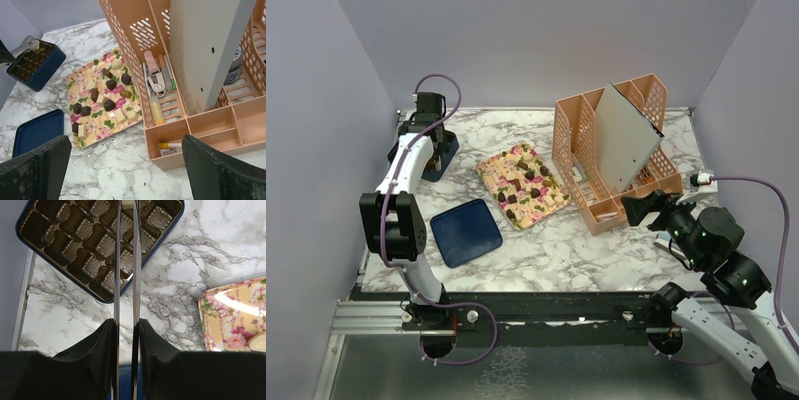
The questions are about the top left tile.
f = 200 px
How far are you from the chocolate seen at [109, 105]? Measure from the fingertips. 39.5cm
